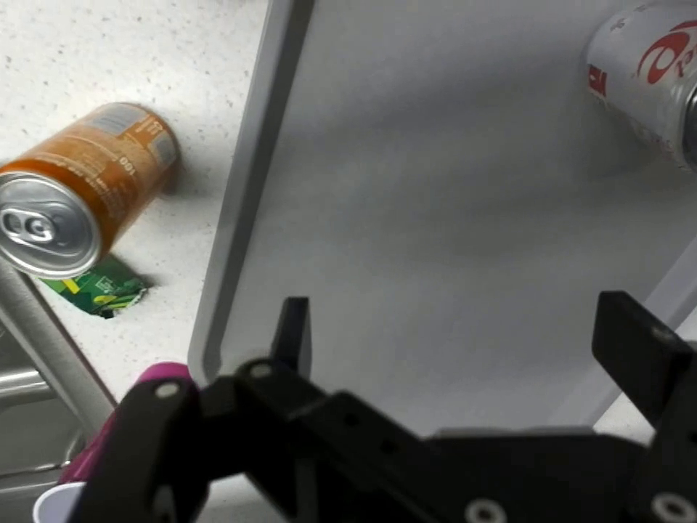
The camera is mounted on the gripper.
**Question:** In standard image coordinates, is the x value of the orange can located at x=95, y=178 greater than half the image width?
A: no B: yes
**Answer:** A

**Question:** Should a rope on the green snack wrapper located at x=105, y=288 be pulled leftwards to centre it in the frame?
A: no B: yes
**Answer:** A

